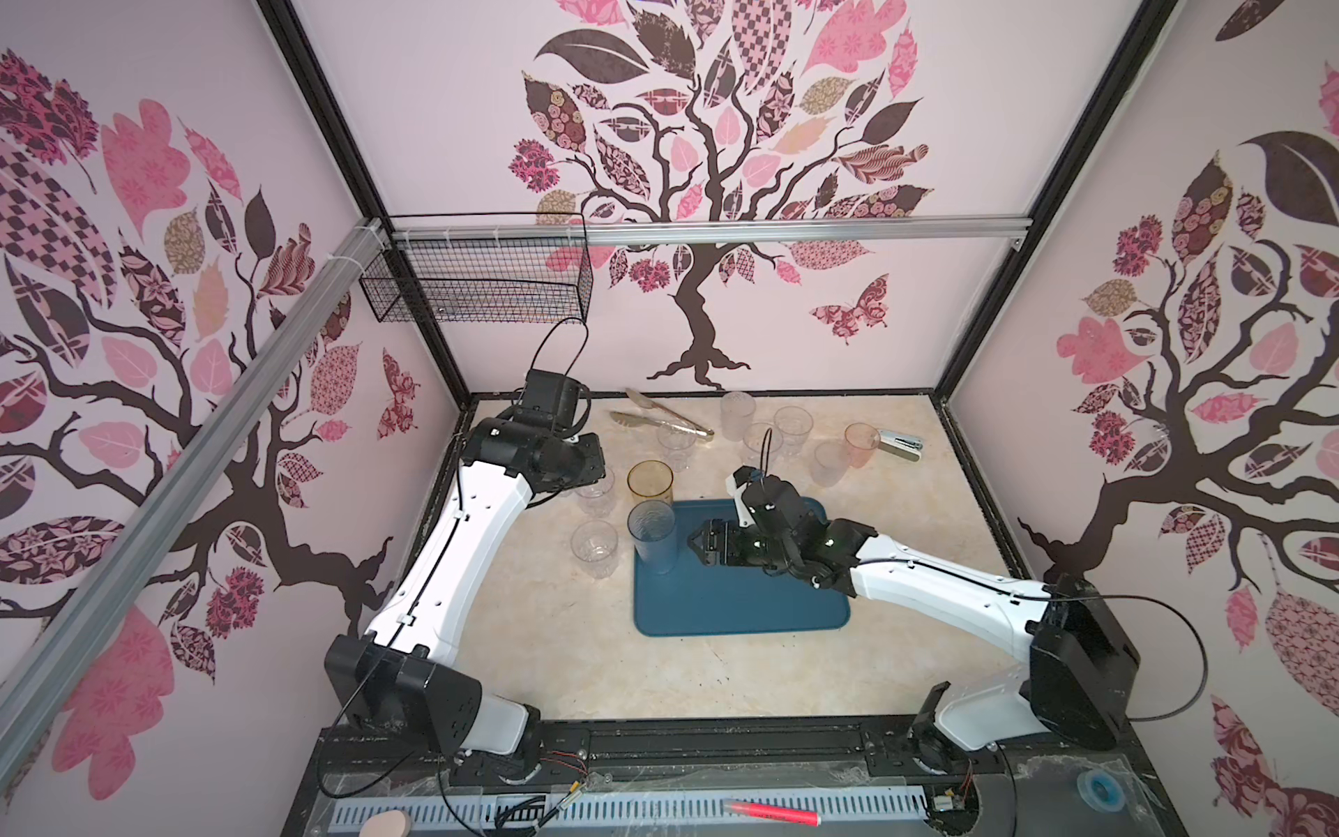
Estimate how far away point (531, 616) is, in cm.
90.0
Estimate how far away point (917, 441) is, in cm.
111.8
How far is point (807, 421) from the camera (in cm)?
107.6
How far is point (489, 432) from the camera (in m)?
0.519
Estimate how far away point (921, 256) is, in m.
1.024
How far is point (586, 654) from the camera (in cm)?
85.6
